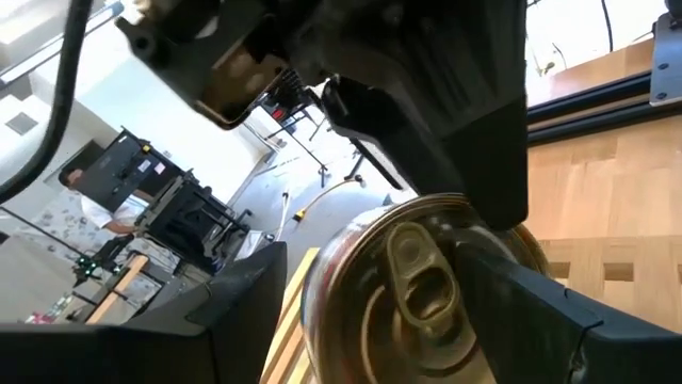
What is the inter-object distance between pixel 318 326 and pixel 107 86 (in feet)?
15.582

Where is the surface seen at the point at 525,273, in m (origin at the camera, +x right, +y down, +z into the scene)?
(0.043, 0.018, 0.081)

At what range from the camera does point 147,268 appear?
272.3 cm

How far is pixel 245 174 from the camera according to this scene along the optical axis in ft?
14.844

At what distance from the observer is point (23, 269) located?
10.108 ft

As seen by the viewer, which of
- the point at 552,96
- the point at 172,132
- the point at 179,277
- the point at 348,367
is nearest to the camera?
the point at 348,367

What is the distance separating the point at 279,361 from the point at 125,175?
113.10 inches

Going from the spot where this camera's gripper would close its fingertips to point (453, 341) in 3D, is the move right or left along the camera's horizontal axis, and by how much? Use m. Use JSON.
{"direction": "right", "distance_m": 0.023}

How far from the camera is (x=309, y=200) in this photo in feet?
10.726

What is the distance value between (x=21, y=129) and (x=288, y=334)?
4.707 meters

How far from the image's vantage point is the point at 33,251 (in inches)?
124.20

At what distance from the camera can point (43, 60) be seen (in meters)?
3.522

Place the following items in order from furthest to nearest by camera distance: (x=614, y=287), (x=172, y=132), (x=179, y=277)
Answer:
(x=172, y=132) → (x=179, y=277) → (x=614, y=287)

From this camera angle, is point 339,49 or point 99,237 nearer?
point 339,49

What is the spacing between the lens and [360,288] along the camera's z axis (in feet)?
0.331

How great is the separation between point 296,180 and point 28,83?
3041 mm

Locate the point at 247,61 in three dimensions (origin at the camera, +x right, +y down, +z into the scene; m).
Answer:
(-0.037, -0.051, 0.131)

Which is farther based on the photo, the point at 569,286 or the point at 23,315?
the point at 23,315

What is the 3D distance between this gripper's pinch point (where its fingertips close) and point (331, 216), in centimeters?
264.7

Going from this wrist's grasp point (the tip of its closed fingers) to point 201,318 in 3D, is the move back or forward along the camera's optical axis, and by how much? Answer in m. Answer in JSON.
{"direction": "back", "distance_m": 0.051}

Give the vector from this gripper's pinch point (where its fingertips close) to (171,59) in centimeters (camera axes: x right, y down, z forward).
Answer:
(-6.7, -6.4, 0.3)

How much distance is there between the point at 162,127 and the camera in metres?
4.073

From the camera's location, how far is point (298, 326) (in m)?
0.301

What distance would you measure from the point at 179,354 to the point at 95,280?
3.387 meters

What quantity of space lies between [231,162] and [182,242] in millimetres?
1588

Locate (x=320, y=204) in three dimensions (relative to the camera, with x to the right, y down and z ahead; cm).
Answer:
(-21.0, 8.1, 305.8)
